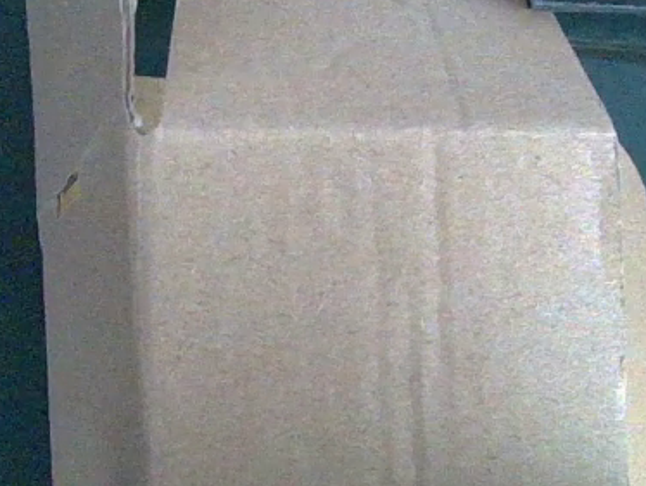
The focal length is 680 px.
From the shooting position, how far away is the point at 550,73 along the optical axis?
89mm

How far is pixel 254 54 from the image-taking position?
8.7 centimetres

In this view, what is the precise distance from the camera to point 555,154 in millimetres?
79

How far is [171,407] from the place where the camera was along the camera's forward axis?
7.2cm

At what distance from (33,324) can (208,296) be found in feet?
0.363

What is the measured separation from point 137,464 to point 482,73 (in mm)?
63

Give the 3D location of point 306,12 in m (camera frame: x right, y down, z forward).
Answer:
(-0.002, -0.031, 0.096)

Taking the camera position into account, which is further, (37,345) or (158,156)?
(37,345)

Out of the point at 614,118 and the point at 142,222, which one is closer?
the point at 142,222

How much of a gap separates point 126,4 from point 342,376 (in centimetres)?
5.1

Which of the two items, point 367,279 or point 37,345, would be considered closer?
point 367,279

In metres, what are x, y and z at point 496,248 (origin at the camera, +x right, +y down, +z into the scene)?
(0.020, 0.001, 0.077)

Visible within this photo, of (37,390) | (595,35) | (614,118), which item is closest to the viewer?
(595,35)

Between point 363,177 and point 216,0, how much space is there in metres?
0.038

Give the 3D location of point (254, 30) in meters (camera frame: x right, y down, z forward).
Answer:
(-0.009, -0.027, 0.091)

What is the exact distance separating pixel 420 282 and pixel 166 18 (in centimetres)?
14.1

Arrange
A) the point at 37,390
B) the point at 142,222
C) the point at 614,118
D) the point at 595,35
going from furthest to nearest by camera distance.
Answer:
the point at 614,118 > the point at 37,390 > the point at 595,35 > the point at 142,222

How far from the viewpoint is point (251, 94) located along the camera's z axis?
0.081 m

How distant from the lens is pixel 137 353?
0.073 meters

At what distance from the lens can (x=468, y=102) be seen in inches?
3.25

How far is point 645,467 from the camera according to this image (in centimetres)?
24.3

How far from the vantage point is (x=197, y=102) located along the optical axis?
7.8 centimetres
